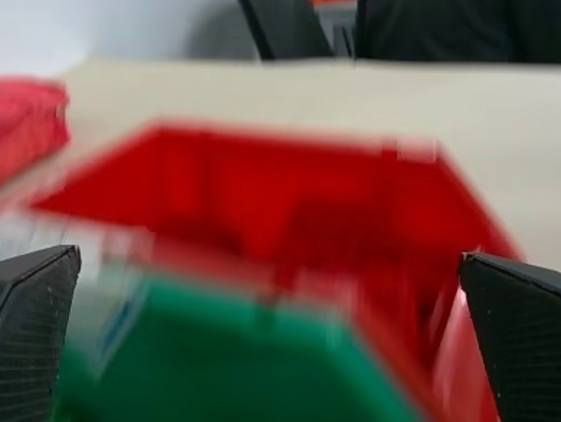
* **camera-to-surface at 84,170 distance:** 233 mm.
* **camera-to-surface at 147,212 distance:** 274 mm.
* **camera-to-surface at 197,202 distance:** 289 mm.
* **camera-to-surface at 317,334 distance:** 133 mm.
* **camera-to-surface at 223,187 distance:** 283 mm.
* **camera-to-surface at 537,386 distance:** 79 mm.
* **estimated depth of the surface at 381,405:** 133 mm.
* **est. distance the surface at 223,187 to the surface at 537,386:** 217 mm.
